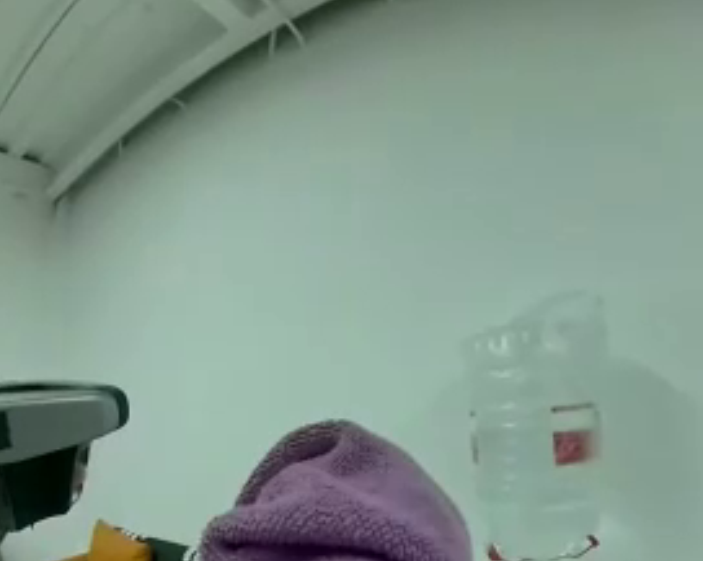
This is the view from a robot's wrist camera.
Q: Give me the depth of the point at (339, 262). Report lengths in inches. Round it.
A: About 51 in from the camera.
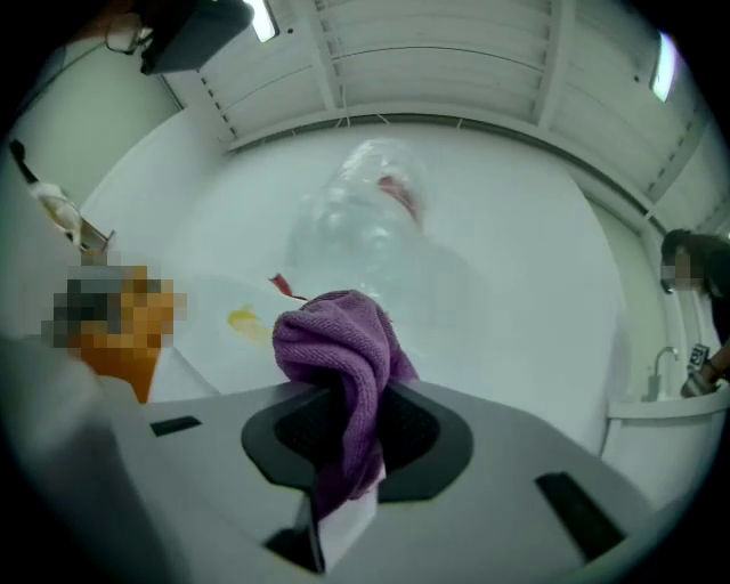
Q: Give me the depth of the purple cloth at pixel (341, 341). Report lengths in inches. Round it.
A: About 3 in from the camera.
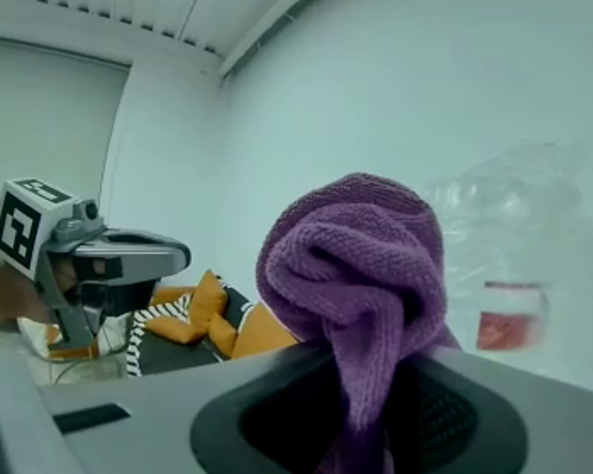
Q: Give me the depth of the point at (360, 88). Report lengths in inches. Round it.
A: About 37 in from the camera.
